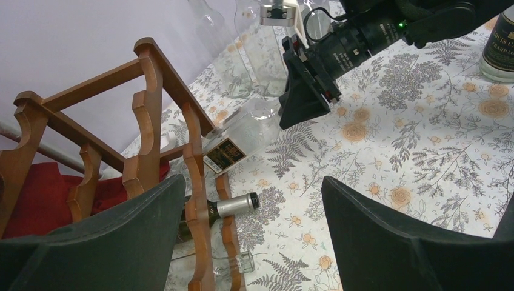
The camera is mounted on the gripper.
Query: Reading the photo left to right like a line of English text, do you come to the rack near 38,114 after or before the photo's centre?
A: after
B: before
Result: B
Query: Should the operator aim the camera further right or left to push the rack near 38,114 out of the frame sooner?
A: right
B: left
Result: A
